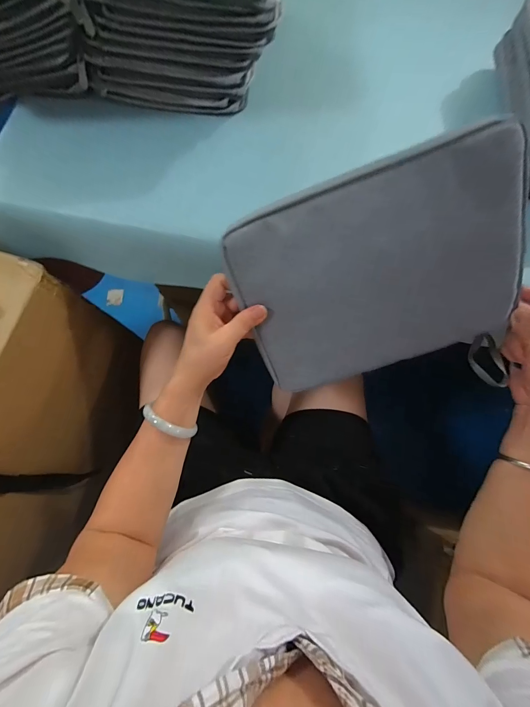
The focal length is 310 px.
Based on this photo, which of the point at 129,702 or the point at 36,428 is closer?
the point at 129,702

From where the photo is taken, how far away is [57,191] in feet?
1.32

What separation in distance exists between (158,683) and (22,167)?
0.54 meters

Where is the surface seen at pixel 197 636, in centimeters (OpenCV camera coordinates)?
(-4.2, 17.4, 20.0)

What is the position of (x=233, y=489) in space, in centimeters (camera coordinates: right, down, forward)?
(-4.3, 18.3, 42.7)

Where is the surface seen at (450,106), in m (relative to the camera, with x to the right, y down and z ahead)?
(0.275, -0.367, 0.446)

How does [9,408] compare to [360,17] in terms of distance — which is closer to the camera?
[9,408]

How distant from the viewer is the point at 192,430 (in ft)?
1.22

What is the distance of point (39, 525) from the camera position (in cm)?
52.6

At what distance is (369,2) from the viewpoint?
0.52 metres

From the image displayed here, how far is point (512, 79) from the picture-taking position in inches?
16.06

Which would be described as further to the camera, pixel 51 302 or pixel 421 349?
pixel 51 302

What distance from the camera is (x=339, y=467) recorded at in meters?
0.48

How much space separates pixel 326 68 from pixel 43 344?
605 millimetres

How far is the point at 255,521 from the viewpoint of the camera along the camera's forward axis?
1.231ft

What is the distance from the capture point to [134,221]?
1.472 ft

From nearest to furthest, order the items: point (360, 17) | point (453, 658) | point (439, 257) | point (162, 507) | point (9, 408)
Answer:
point (453, 658), point (439, 257), point (162, 507), point (9, 408), point (360, 17)

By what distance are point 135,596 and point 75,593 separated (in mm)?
44

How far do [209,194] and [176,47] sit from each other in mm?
168

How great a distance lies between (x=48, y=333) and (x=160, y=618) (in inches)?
15.96

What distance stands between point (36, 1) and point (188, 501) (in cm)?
61.6

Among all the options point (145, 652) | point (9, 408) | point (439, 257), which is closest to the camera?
point (145, 652)

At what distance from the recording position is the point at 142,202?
0.44 meters
